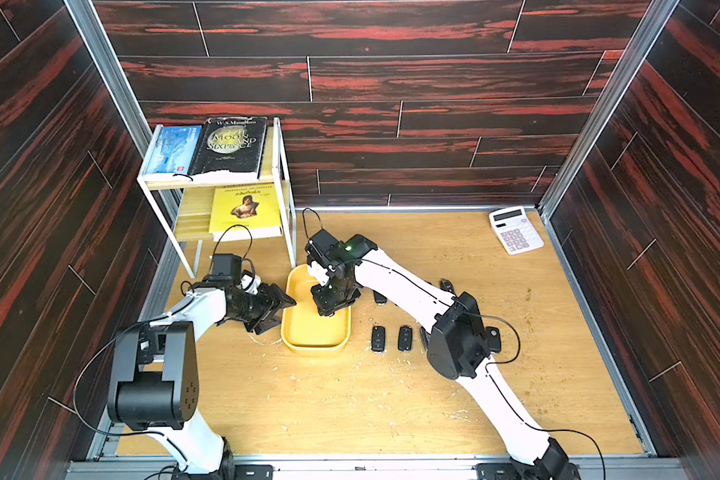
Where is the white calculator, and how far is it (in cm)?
(514, 226), 116.0 cm
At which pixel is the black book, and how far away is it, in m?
(224, 144), 0.880 m
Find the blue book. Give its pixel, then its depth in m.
(174, 151), 0.870 m
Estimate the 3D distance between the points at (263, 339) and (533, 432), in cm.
61.2
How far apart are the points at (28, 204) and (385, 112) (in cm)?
77.6
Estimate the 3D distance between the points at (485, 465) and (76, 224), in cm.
97.9
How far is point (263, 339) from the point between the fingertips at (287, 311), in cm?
9.7
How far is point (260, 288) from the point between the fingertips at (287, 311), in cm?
10.6
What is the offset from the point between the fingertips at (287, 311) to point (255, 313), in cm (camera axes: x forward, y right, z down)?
-10.9, -5.3, -1.4
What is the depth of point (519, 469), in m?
0.678
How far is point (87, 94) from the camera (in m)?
0.836
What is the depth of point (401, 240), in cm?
116.1
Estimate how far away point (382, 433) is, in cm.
82.4
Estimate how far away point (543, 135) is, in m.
1.050
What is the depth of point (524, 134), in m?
1.053
